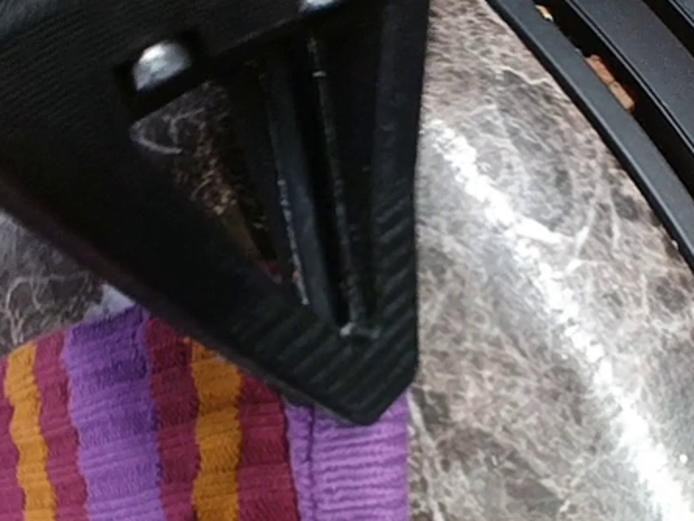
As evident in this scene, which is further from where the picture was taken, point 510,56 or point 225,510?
point 510,56

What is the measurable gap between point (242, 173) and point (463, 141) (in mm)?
51

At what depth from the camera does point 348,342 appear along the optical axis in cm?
7.8

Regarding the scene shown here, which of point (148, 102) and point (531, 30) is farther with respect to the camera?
point (531, 30)

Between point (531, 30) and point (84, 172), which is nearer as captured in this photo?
point (84, 172)

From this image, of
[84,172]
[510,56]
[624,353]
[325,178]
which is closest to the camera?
[84,172]

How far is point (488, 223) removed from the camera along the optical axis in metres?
0.11

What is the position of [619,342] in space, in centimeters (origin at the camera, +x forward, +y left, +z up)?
(10.0, -5.7, -1.7)

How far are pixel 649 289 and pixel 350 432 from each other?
2.74 inches

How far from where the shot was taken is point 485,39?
0.12 metres

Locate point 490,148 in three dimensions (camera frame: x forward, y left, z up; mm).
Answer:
(114, -32, 25)

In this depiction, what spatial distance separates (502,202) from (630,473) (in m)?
0.06

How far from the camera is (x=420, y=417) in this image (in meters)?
0.10

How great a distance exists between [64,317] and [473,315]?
0.10 metres

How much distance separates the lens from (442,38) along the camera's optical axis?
0.12m

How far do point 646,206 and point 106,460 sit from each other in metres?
0.13

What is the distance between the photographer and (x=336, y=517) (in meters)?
0.09

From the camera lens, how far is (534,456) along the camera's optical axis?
9.7cm

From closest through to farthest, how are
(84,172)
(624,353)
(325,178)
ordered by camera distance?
(84,172) → (325,178) → (624,353)

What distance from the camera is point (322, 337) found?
73mm

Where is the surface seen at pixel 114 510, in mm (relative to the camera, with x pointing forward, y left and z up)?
(101, 52, -54)

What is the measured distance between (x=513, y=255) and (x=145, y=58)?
0.08m

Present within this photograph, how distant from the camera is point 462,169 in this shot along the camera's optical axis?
114 millimetres
